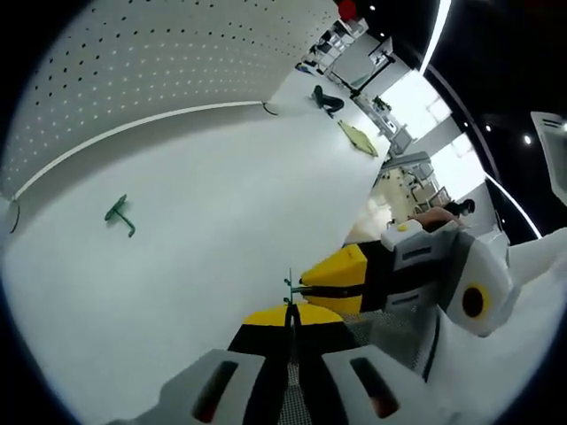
Q1. How do pixel column 376, row 190 and the white table at column 221, row 195 compare, which is closer to the camera?
A1. the white table at column 221, row 195

Q2. Which one is farther, camera-wise: pixel column 432, row 175 or pixel column 198, row 306?
A2. pixel column 432, row 175

Q3. please estimate depth for pixel column 157, row 242
A3. ~188 mm

Q4. Which is further into the scene, pixel column 323, row 75 or pixel column 410, row 189?
A4. pixel column 410, row 189

Q5. How far into the scene is pixel column 175, row 111, counting from the camera?
A5. ~281 mm

